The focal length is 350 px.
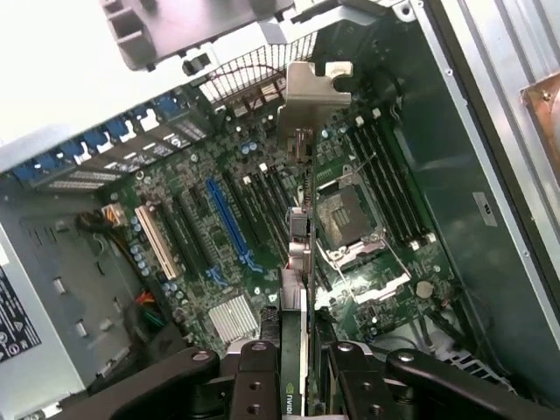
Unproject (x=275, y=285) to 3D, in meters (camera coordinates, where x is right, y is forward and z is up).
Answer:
(-0.005, 0.389, -0.081)

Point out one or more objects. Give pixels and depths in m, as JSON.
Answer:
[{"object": "silver bracket", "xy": [311, 87], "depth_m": 0.121}, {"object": "processor socket", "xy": [346, 214], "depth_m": 0.385}]

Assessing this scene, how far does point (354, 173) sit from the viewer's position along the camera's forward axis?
1.252 feet

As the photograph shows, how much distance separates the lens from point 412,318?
0.39m

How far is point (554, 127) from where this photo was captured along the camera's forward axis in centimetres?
39.7

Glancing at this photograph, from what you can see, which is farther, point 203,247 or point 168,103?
point 203,247

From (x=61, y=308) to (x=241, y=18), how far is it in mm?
345

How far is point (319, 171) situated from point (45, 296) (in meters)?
0.28

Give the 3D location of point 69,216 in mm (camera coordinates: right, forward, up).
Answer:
(-197, 321, -2)

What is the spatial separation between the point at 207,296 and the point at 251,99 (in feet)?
0.73

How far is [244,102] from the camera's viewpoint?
14.32 inches

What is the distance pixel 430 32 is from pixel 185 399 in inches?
10.10

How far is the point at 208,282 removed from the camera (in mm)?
389

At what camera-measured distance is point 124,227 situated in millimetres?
386

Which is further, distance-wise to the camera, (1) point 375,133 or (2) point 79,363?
(1) point 375,133

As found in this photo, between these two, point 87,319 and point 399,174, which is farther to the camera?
point 399,174

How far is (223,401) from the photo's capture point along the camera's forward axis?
3.75 inches

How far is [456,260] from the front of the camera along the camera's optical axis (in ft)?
1.22
